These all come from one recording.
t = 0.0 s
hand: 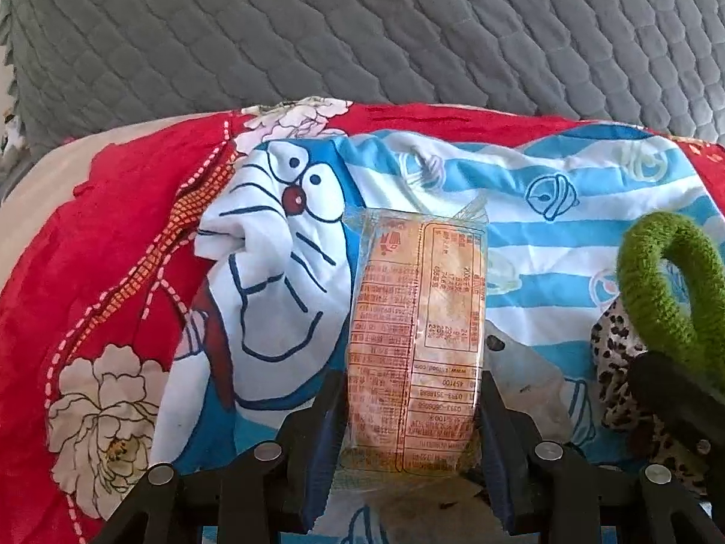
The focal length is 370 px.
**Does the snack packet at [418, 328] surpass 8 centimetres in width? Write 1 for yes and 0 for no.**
0

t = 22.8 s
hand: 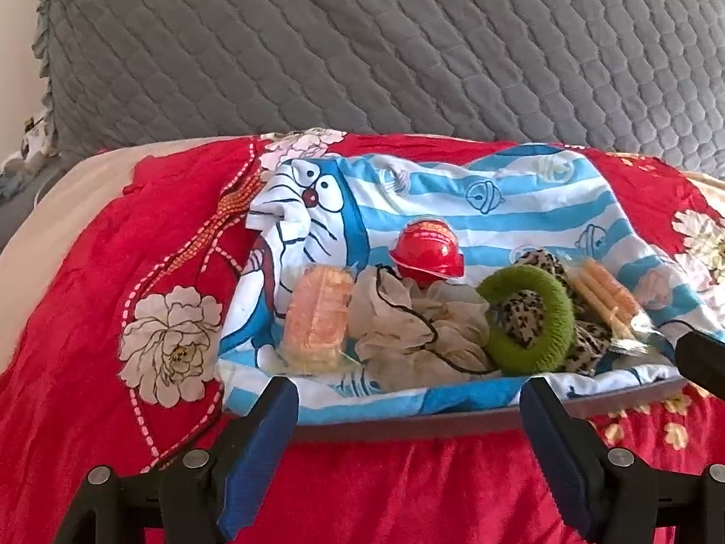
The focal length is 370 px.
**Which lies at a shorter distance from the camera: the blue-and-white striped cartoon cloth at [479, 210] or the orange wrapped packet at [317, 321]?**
The orange wrapped packet

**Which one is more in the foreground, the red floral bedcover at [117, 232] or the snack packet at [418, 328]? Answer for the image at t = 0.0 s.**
The snack packet

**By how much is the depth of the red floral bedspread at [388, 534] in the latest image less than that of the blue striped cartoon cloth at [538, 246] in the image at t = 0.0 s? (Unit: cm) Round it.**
6 centimetres

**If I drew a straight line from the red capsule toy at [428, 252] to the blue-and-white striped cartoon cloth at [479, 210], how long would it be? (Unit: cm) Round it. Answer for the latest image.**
11 centimetres

